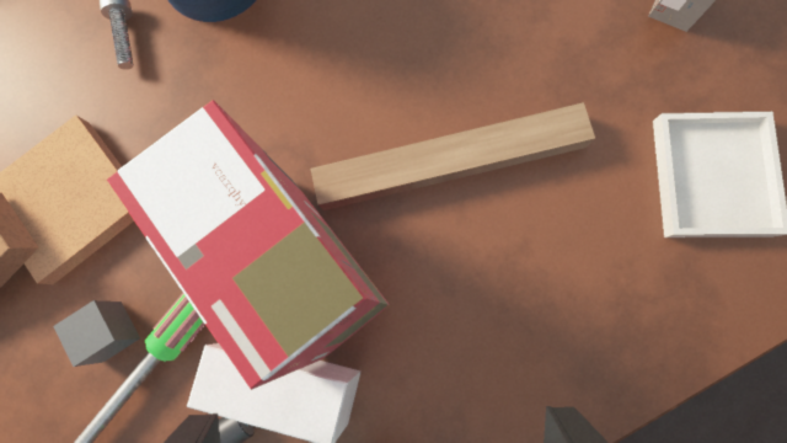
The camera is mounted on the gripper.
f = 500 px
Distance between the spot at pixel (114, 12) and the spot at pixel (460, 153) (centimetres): 25.0 cm
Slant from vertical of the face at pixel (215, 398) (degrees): 90 degrees
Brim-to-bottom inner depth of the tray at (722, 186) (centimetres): 0.8 cm
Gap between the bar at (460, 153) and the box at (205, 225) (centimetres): 0.3 cm
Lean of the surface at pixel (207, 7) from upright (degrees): 1 degree
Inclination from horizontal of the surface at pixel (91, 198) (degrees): 0 degrees
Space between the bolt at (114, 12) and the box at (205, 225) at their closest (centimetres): 13.1 cm
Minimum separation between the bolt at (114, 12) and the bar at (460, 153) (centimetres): 14.6 cm
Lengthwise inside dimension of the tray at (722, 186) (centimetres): 6.7 cm
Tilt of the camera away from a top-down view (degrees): 11 degrees
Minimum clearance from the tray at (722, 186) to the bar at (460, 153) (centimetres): 4.2 cm
